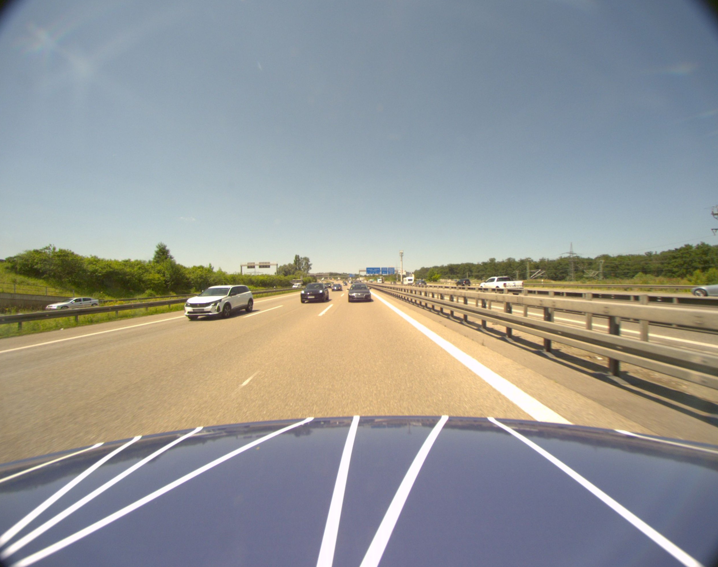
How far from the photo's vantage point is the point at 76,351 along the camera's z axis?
735 centimetres

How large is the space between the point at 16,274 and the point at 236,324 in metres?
40.9

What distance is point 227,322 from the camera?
39.4 feet

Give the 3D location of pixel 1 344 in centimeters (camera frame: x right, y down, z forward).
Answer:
(-1212, 205, 876)

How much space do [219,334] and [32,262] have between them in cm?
4283

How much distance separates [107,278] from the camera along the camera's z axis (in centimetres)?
4191

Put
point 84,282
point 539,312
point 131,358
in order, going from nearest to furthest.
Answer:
1. point 539,312
2. point 131,358
3. point 84,282

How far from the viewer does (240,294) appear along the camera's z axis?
14.5m

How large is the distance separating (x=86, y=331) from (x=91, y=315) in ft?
6.10

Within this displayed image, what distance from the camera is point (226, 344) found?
7579 millimetres

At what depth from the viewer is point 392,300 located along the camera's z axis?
21.7 metres

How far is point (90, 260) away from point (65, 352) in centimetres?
4341

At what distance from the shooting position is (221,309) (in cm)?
1237

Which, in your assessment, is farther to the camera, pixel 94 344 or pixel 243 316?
pixel 243 316

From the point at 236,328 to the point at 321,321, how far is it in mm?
3385

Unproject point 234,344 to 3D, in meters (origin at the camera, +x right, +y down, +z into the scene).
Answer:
(-3.58, 1.75, 7.47)

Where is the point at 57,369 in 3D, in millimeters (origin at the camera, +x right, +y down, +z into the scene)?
(-6656, 1894, 5709)

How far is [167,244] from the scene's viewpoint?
53.6 meters

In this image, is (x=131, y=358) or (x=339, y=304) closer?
(x=131, y=358)

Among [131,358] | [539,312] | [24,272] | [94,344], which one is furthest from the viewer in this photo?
[24,272]

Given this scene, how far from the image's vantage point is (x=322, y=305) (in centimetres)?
1973

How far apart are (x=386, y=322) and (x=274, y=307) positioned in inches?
453

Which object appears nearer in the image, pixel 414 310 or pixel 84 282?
pixel 414 310
